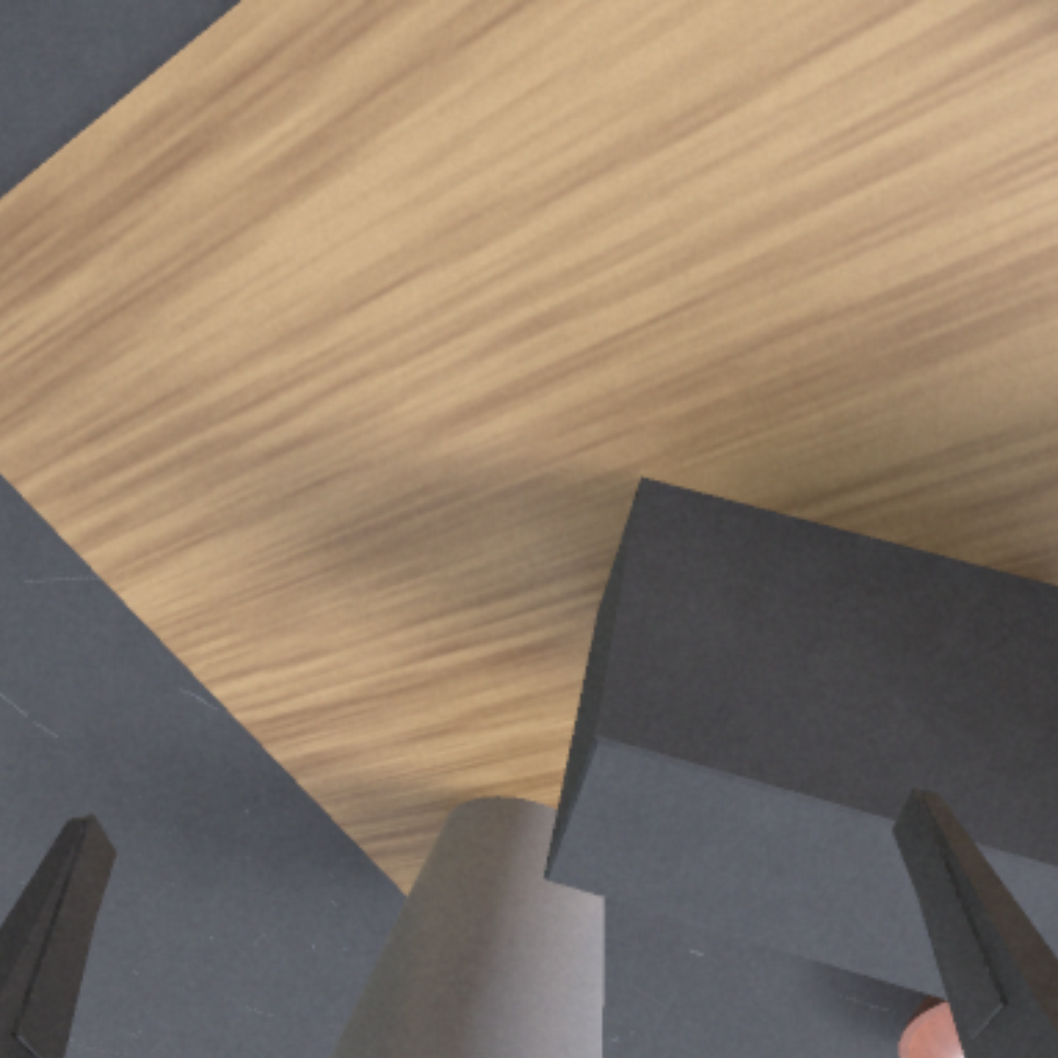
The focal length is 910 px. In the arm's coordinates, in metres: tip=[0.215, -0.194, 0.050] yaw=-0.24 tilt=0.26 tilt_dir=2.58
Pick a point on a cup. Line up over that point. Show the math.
Cup: pixel (484, 951)
Going straight down, the gripper lands at: (612, 398)
Error right in the picture ≈ -0.020 m
Error up in the picture ≈ -0.140 m
Picture right, in the arm's axes = (cos(yaw), sin(yaw)) = (cos(-0.24), sin(-0.24)) = (0.971, -0.238)
Picture up, in the arm's axes = (-sin(yaw), cos(yaw)) = (0.238, 0.971)
Move = error right × picture right + error up × picture up = -0.020 × (0.971, -0.238) + (-0.140) × (0.238, 0.971) = (-0.053, -0.131) m
New position = tip + move = (0.215, -0.194) + (-0.053, -0.131) = (0.162, -0.325) m
Distance to move = √((-0.053)² + (-0.131)²) = 0.141 m
Lined up already (within 0.02 m)? 0.141 ≥ 0.02, so no
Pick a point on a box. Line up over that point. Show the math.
Box: pixel (824, 736)
Going straight down, the gripper lands at: (612, 398)
Error right in the picture ≈ 0.045 m
Error up in the picture ≈ -0.026 m
Picture right, in the arm's axes = (cos(yaw), sin(yaw)) = (cos(-0.24), sin(-0.24)) = (0.971, -0.238)
Picture up, in the arm's axes = (-sin(yaw), cos(yaw)) = (0.238, 0.971)
Move = error right × picture right + error up × picture up = 0.045 × (0.971, -0.238) + (-0.026) × (0.238, 0.971) = (0.038, -0.036) m
New position = tip + move = (0.215, -0.194) + (0.038, -0.036) = (0.253, -0.230) m
Distance to move = √(0.038² + (-0.036)²) = 0.052 m
Lined up already (within 0.02 m)? 0.052 ≥ 0.02, so no
